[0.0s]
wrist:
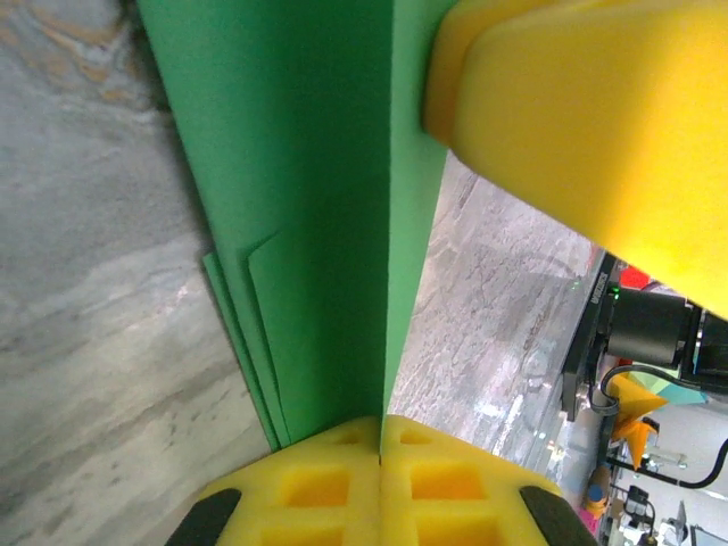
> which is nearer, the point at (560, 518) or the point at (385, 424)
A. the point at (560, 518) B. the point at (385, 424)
A. the point at (560, 518)
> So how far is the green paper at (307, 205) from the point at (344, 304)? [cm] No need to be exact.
2 centimetres
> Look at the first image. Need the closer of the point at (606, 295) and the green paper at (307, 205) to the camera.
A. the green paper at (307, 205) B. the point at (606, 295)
A. the green paper at (307, 205)
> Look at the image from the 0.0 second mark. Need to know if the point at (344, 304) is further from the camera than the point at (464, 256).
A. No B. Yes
A. No
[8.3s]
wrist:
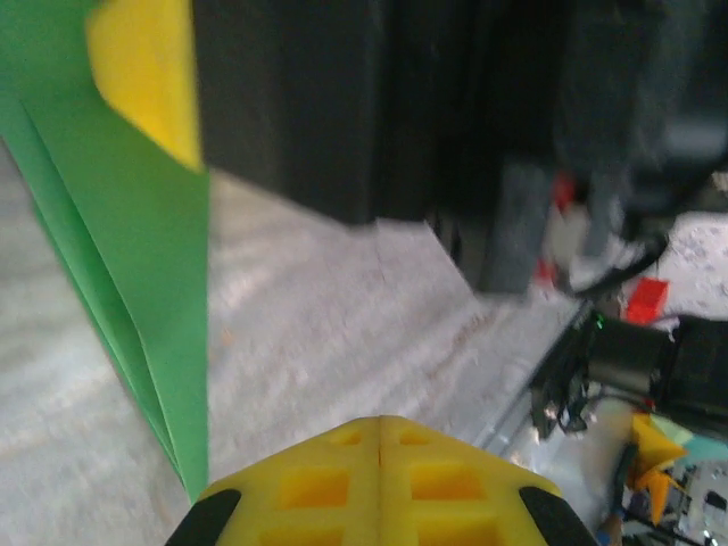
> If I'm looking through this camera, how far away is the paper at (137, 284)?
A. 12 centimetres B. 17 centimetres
A. 12 centimetres
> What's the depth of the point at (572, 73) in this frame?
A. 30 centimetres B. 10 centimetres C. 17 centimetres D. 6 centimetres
D. 6 centimetres
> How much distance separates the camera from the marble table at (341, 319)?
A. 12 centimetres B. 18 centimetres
B. 18 centimetres
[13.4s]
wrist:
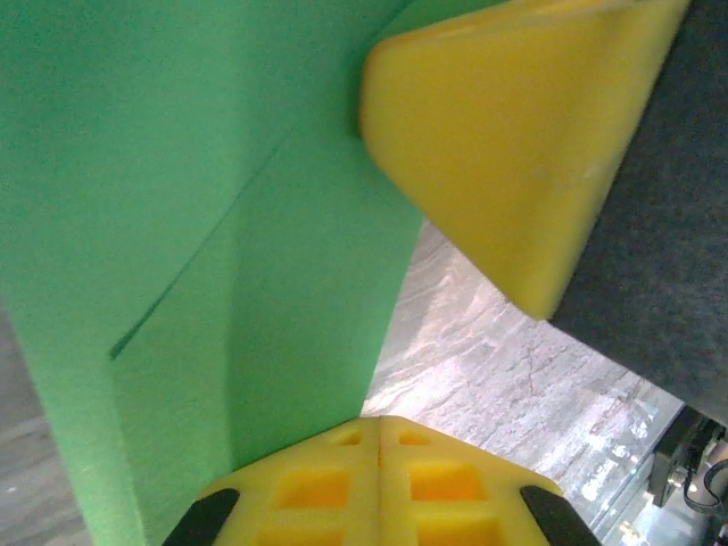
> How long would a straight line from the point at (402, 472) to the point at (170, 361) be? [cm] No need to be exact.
4 centimetres
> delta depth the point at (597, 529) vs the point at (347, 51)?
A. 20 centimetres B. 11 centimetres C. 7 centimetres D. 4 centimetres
A. 20 centimetres
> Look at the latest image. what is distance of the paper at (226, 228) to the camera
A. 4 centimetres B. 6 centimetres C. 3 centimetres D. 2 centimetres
B. 6 centimetres
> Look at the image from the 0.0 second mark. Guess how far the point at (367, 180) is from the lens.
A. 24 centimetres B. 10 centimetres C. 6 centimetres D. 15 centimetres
C. 6 centimetres
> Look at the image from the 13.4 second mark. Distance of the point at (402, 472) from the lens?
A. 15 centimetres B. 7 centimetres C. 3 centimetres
B. 7 centimetres
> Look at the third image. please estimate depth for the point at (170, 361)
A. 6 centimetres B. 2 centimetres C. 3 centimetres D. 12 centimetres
A. 6 centimetres
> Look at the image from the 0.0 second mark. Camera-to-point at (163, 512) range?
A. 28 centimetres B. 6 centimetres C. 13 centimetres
B. 6 centimetres
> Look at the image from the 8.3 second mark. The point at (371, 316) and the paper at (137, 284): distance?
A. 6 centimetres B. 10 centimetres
B. 10 centimetres
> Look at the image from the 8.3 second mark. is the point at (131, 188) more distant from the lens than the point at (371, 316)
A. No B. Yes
A. No
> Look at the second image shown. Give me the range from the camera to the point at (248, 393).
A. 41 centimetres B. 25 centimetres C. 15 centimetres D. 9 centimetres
C. 15 centimetres
